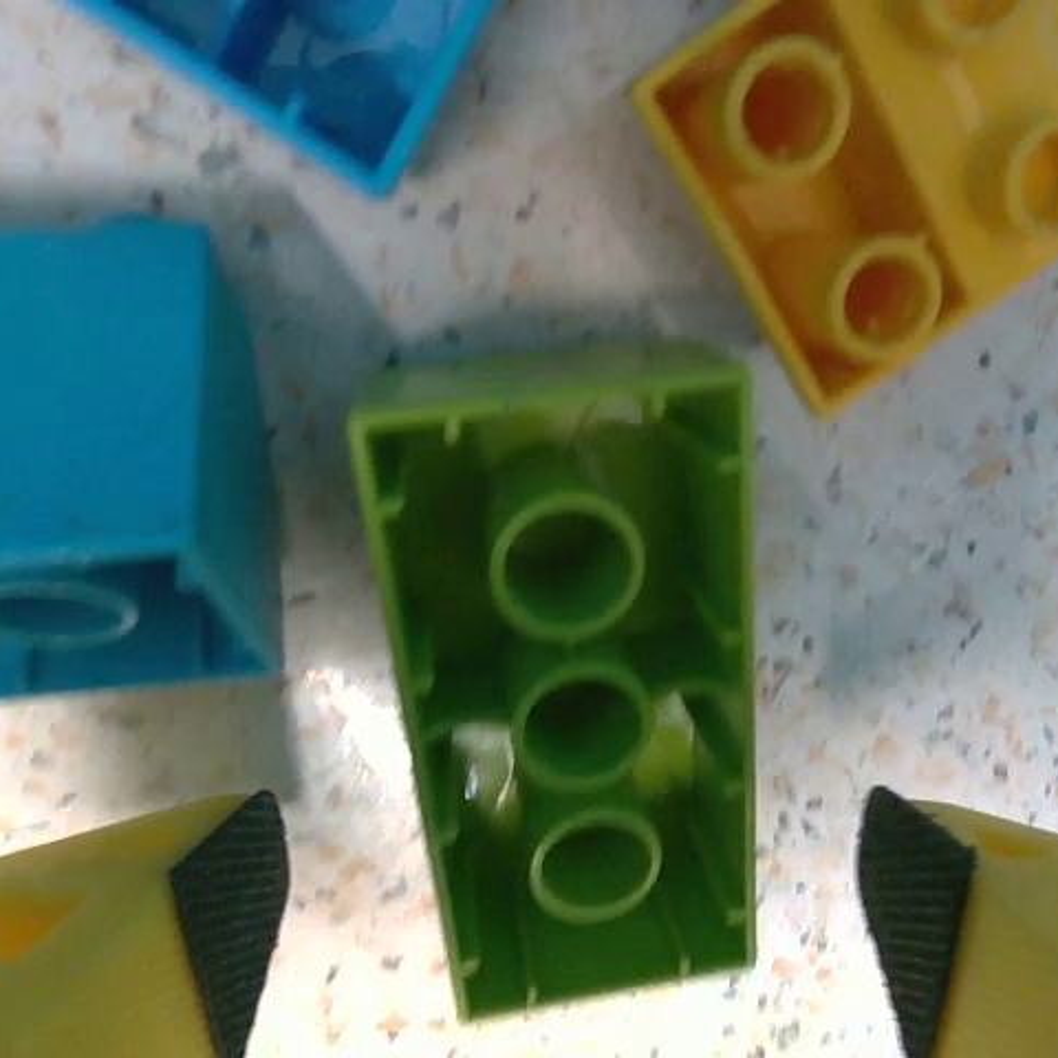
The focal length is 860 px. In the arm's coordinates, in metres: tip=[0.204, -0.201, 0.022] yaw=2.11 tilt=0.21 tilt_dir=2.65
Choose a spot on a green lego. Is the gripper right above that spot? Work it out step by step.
Green lego: at (558, 501)
Where the gripper would land: (573, 842)
Error right in the image ≈ -0.002 m
Error up in the image ≈ 0.041 m
Image right, in the arm's axes = (cos(yaw), sin(yaw)) = (cos(2.11), sin(2.11)) = (-0.513, 0.858)
Image up, in the arm's axes = (-sin(yaw), cos(yaw)) = (-0.858, -0.513)
Move = error right · image right + error up · image up = -0.002 · (-0.513, 0.858) + 0.041 · (-0.858, -0.513) = (-0.034, -0.023) m
Target = tip + move = (0.204, -0.201) + (-0.034, -0.023) = (0.170, -0.224) m
Length of the move = √((-0.034)² + (-0.023)²) = 0.041 m
Lined up (within 0.02 m)? 0.041 ≥ 0.02, so no
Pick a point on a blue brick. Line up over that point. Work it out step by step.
Blue brick: at (69, 501)
Where the gripper would land: (573, 842)
Error right in the image ≈ -0.036 m
Error up in the image ≈ 0.046 m
Image right, in the arm's axes = (cos(yaw), sin(yaw)) = (cos(2.11), sin(2.11)) = (-0.513, 0.858)
Image up, in the arm's axes = (-sin(yaw), cos(yaw)) = (-0.858, -0.513)
Move = error right · image right + error up · image up = -0.036 · (-0.513, 0.858) + 0.046 · (-0.858, -0.513) = (-0.021, -0.054) m
Target = tip + move = (0.204, -0.201) + (-0.021, -0.054) = (0.183, -0.255) m
Length of the move = √((-0.021)² + (-0.054)²) = 0.058 m
Lined up already (within 0.02 m)? 0.058 ≥ 0.02, so no
